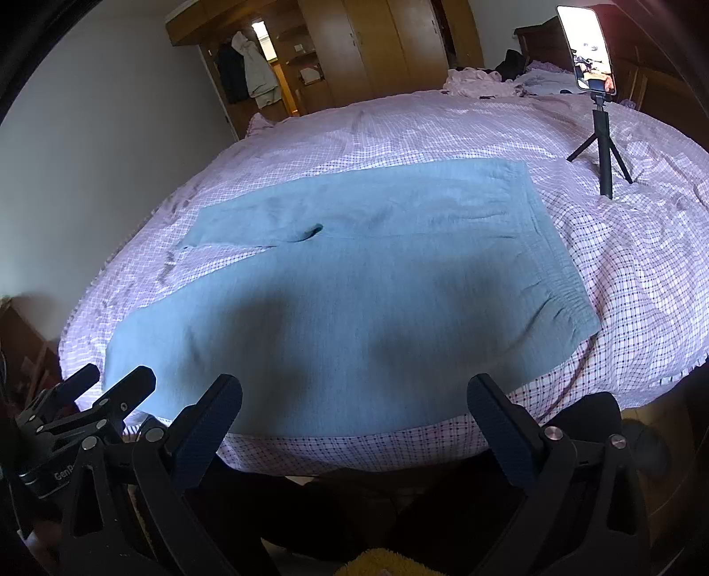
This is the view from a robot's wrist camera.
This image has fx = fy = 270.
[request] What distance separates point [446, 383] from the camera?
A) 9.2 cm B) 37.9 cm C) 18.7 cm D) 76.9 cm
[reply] C
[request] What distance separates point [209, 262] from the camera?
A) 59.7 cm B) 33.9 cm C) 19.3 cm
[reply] B
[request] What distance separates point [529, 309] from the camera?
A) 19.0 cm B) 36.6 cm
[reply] A
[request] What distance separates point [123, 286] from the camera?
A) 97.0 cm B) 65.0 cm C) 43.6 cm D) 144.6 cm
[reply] C
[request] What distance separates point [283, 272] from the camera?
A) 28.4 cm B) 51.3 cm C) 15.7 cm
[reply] A
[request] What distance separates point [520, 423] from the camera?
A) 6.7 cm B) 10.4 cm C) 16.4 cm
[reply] A
